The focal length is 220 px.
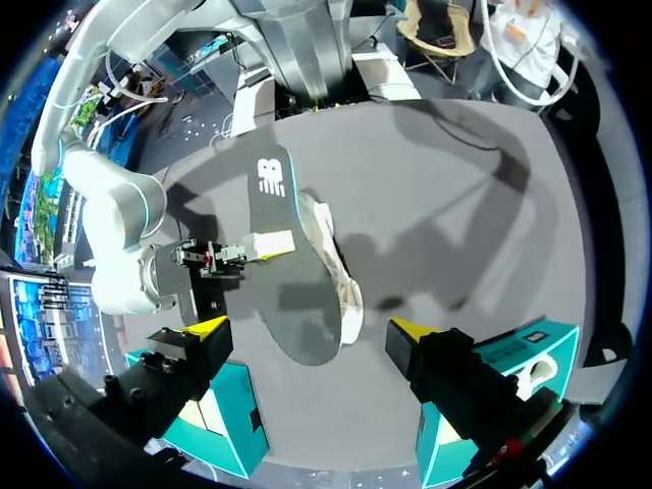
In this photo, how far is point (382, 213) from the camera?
0.420 meters

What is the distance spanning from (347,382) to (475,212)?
1.491 feet

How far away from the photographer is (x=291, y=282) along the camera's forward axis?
0.222 metres

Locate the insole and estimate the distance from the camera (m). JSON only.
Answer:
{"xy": [290, 274], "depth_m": 0.224}

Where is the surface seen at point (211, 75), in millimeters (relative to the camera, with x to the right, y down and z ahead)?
(-603, -944, 823)

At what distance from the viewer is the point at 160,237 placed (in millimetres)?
548

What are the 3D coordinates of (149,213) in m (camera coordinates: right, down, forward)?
(-0.286, -0.051, 0.280)

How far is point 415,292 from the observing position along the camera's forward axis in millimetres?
384

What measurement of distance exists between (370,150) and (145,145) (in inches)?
113.43

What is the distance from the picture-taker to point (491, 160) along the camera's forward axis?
0.375 metres

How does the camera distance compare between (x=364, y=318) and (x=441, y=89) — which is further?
(x=441, y=89)

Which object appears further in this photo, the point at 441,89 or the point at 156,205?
the point at 441,89

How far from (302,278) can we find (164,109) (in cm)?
321.1

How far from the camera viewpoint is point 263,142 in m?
0.508

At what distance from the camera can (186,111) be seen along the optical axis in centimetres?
174.5

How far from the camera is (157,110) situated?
76.96 inches

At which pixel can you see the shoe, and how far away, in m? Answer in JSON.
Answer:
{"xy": [340, 268], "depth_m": 0.348}

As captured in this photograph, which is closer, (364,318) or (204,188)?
(364,318)

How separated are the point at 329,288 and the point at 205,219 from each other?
443 mm
